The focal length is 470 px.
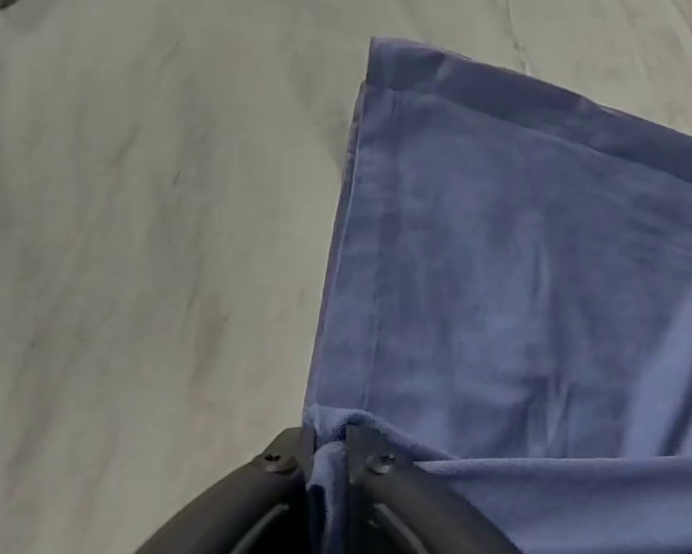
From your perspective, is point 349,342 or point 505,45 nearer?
point 349,342

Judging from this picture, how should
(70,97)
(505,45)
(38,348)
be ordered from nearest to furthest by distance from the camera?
(38,348), (70,97), (505,45)

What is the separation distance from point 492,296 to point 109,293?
5.82 inches

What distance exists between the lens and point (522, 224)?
0.193 metres

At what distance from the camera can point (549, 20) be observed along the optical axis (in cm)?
29.3

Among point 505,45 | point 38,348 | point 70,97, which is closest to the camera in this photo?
point 38,348

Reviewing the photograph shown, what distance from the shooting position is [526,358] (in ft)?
0.550

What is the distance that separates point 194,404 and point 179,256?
5.8cm

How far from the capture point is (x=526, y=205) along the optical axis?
0.198 m

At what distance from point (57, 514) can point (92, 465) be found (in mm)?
23

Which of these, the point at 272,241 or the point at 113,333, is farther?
the point at 272,241

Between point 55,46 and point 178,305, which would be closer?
point 178,305

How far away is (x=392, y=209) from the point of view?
190 millimetres

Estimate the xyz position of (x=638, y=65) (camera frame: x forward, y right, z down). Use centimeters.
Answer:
(28.9, 22.9, -15.8)

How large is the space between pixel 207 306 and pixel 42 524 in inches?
3.98

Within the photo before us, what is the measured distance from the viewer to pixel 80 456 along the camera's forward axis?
0.136 m

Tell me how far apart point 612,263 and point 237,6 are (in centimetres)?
25.6

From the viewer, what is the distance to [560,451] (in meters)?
0.155

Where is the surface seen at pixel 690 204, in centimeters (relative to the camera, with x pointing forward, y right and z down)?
(21.8, 19.8, -3.7)

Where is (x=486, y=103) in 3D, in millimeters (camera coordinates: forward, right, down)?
(217, 72, -86)

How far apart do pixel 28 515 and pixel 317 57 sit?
25.0 centimetres

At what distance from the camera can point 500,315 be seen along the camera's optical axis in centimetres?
17.4

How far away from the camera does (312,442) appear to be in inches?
4.07
